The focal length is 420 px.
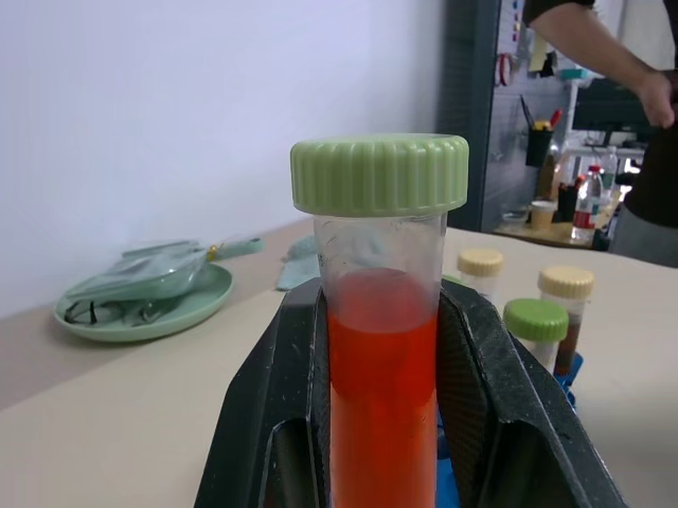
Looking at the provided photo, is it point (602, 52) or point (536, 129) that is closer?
point (602, 52)

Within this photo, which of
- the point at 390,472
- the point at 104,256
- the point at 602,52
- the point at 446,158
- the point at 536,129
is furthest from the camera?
the point at 536,129

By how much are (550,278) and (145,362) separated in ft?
1.201

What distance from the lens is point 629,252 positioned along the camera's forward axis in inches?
32.61

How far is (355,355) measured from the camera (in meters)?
0.083

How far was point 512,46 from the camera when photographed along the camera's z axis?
1207 mm

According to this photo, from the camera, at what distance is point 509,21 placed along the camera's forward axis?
1155 millimetres

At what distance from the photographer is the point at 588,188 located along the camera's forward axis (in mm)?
1275

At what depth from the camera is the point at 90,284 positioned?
0.480 meters

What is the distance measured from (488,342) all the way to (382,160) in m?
0.035

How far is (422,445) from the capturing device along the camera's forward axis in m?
0.092

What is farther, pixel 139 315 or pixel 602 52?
pixel 602 52

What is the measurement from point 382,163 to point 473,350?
1.32 inches

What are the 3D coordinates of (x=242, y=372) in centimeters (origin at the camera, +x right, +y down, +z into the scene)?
(-1.6, 1.9, 6.7)

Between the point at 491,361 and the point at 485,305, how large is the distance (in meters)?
0.016

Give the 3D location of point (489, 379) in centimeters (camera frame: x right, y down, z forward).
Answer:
(2.2, 1.9, 6.1)

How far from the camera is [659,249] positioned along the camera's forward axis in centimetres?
79.0

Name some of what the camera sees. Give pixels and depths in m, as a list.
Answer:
- red tube (381, 360): 0.081 m
- person (658, 97): 0.729 m
